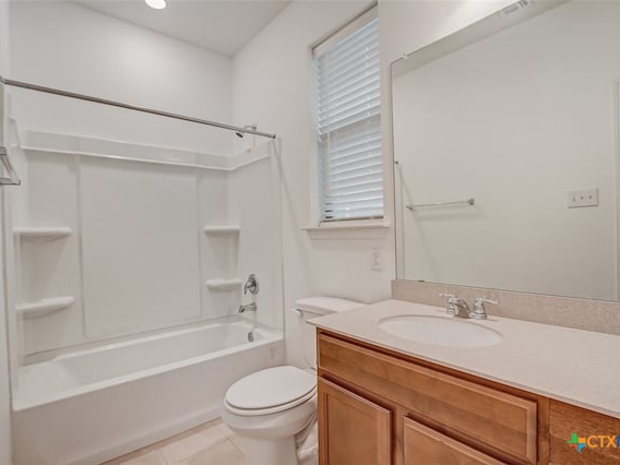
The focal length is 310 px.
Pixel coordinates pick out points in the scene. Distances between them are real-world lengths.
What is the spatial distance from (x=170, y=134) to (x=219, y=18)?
1026 millimetres

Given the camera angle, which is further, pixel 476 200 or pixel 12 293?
pixel 12 293

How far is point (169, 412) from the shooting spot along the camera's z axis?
6.22 ft

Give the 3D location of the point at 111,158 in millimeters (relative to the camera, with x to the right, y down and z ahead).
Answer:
(-1567, -582, 2437)

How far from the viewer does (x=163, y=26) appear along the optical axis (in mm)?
2559

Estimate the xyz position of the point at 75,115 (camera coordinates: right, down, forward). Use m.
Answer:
(-1.75, -0.88, 2.30)

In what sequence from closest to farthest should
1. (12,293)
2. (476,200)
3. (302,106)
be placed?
1. (476,200)
2. (12,293)
3. (302,106)

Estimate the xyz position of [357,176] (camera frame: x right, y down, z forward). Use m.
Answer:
(0.30, -0.35, 1.92)

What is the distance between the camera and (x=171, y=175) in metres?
2.73

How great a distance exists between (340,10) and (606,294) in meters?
1.96

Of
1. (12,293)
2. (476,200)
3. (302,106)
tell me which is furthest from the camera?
(302,106)

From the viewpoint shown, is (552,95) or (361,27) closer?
(552,95)

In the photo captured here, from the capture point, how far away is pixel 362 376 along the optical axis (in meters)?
1.06

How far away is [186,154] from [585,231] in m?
2.78

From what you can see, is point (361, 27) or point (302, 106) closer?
point (361, 27)

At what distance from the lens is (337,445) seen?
1.15 meters

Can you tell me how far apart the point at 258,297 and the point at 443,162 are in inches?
74.3

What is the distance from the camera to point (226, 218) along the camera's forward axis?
3.04m

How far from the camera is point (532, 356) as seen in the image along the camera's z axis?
0.84 m

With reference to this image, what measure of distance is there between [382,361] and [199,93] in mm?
2857

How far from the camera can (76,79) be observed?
2315 mm

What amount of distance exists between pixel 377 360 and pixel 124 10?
9.87 feet

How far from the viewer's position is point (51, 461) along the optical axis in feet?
5.11
